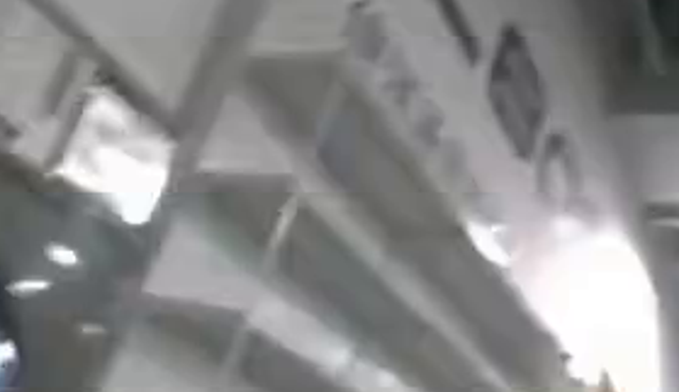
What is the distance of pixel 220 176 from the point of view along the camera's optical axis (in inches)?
83.08

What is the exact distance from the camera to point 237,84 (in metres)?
2.278

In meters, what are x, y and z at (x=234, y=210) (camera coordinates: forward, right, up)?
(2.186, -0.283, -0.043)

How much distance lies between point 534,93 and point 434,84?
1183 mm

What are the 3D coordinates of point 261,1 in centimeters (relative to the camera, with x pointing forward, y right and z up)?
(236.6, -22.2, 54.1)

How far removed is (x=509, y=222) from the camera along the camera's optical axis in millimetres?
4348

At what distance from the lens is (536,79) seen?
454.6 cm

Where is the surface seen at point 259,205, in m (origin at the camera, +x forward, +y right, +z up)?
(2.145, -0.213, -0.030)

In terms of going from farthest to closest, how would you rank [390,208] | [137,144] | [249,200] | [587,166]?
[587,166]
[390,208]
[249,200]
[137,144]

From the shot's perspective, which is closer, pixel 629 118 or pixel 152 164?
pixel 152 164

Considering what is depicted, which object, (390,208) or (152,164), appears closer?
(152,164)

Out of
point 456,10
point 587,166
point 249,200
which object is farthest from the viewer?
point 587,166

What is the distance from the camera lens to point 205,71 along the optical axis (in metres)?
2.310

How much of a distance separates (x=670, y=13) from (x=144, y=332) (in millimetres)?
4999

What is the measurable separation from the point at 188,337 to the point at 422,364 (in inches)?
60.45

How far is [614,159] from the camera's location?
5904 millimetres

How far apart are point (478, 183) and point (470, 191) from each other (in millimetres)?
101

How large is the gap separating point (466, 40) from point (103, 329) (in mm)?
3247

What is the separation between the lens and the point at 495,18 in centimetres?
401.9

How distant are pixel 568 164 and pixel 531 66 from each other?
0.880 meters

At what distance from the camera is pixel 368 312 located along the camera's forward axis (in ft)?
9.368

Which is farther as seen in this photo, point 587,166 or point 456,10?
point 587,166

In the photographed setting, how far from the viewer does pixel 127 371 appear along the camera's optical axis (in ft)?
6.377
